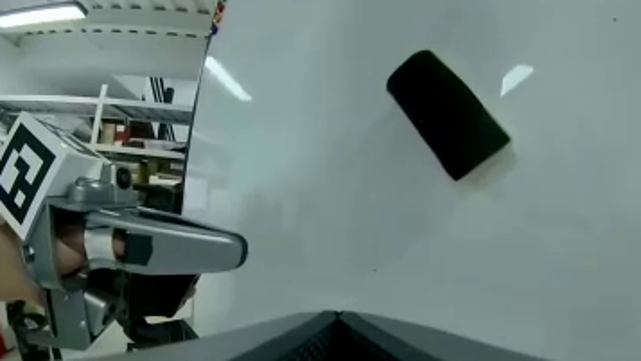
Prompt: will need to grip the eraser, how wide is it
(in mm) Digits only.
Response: 58

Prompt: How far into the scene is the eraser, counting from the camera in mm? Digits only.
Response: 218

